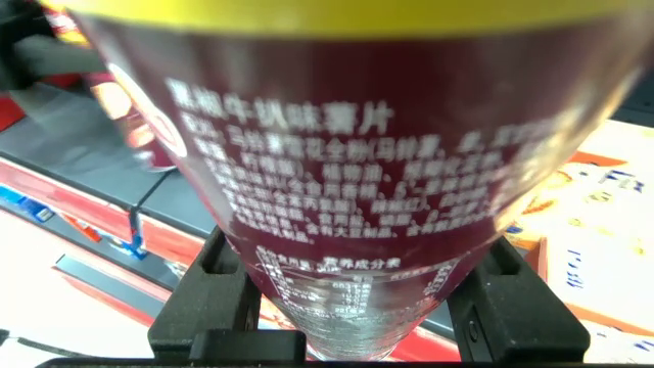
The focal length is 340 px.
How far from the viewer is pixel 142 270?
0.747 m

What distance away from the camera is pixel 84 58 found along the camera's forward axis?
26.5 cm

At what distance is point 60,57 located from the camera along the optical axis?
0.266m

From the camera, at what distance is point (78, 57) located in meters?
0.265

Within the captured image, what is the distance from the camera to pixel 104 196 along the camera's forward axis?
384mm
